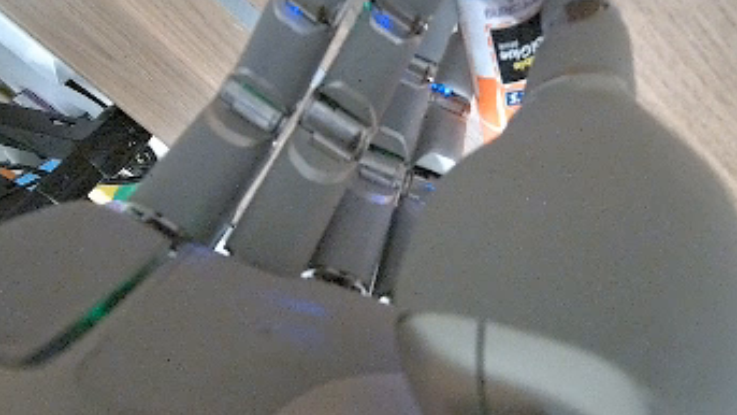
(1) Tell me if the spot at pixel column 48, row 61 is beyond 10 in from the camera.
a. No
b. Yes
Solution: b
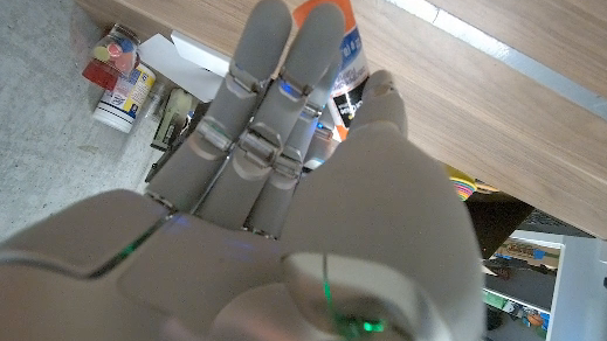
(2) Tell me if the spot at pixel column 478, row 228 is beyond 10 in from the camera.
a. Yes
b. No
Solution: a
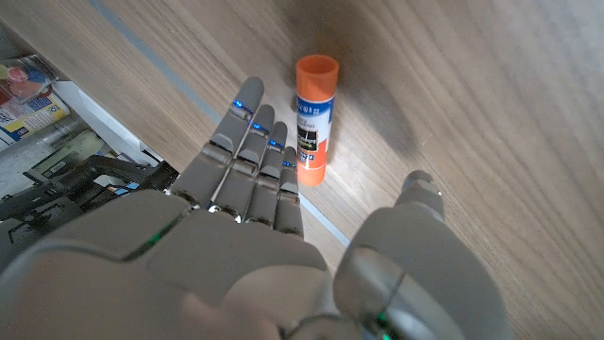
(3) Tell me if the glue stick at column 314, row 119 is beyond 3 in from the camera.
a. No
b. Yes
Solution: b
